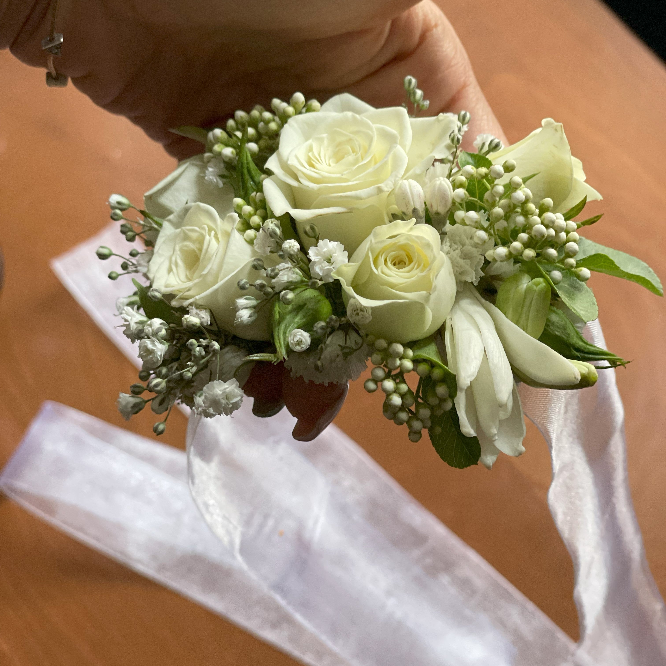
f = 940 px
### Tell me the distance between the green berry cluster at pixel [402, 393] and the baby's breath sprig at pixel [131, 236]. Reply in plain English.
Measured in 3D, the distance from the green berry cluster at pixel [402, 393] to the baby's breath sprig at pixel [131, 236] is 7.3 cm.

### Give me the width of the baby's breath sprig at pixel [131, 236], please. Reply in plain English.
In reality, the baby's breath sprig at pixel [131, 236] is 1.7 cm wide.

### Sanity check: how long is the green berry cluster at pixel [402, 393] really? Reply in plain English.
Based on the photo, the length of the green berry cluster at pixel [402, 393] is estimated at 2.5 cm.

### Check the length of the white rose at pixel [350, 166]. Reply in plain English.
End to end, the white rose at pixel [350, 166] spans about 4.4 cm.

### How far off is the white berry cluster at pixel [515, 220] from whoever took this picture? Reply in plain English.
The depth at the white berry cluster at pixel [515, 220] is 19.8 cm.

### The white berry cluster at pixel [515, 220] — real length? Reply in plain English.
Physically, the white berry cluster at pixel [515, 220] is about 3.5 cm in length.

### length the white rose corsage please
Reply in plain English.
In real life, the white rose corsage is about 12.0 cm long.

